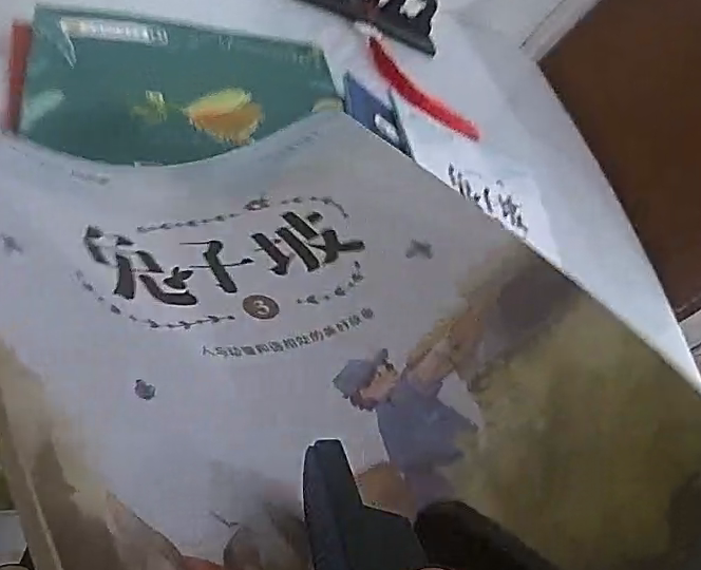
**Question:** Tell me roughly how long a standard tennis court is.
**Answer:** A standard tennis court is about 23.8 metres long.

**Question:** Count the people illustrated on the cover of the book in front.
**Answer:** There is one person illustrated on the cover.

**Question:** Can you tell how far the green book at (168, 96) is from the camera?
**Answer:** 11.5 inches

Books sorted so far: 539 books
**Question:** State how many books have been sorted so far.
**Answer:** 539 books

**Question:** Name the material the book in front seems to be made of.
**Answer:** Paper or thin card

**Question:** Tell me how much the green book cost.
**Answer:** I can't tell from the photo how much the green book cost.

